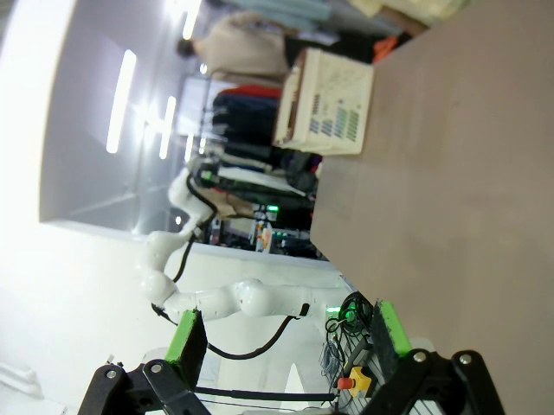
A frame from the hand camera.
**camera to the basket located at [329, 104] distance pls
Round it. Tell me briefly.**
Around 0.8 m.

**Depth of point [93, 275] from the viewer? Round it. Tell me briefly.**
Depth: 1.7 m.

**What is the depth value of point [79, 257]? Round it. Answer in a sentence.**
I'd estimate 1.7 m.

